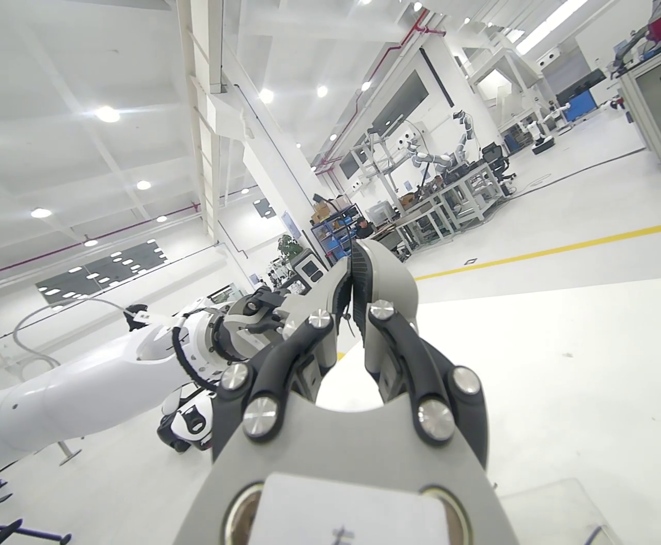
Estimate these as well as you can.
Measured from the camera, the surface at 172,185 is 4.86 meters away.
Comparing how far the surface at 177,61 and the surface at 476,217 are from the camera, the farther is the surface at 476,217.
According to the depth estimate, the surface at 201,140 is 3.95 meters from the camera.
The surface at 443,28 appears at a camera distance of 4.42 meters.
